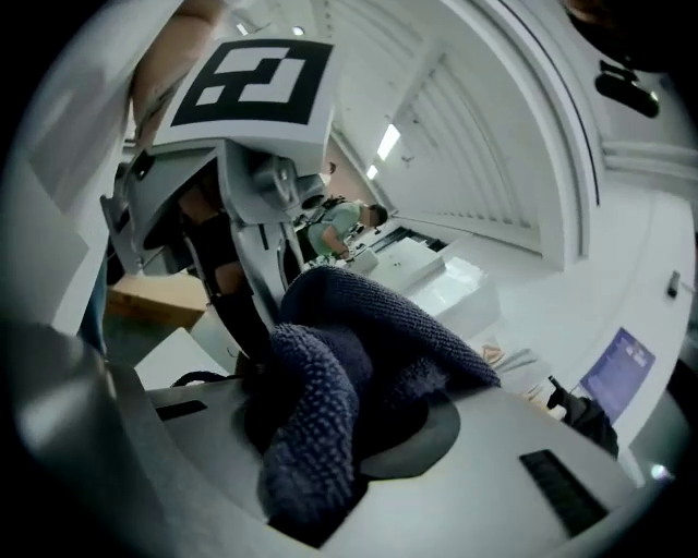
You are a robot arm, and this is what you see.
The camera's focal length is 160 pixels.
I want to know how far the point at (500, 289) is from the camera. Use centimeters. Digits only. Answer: 106.2
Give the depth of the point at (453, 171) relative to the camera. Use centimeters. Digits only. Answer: 172.5
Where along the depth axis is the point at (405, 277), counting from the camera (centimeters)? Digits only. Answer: 125.9
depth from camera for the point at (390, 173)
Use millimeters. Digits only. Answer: 3326
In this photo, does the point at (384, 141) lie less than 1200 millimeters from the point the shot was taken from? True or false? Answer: false
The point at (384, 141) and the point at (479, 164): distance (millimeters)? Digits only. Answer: 1400
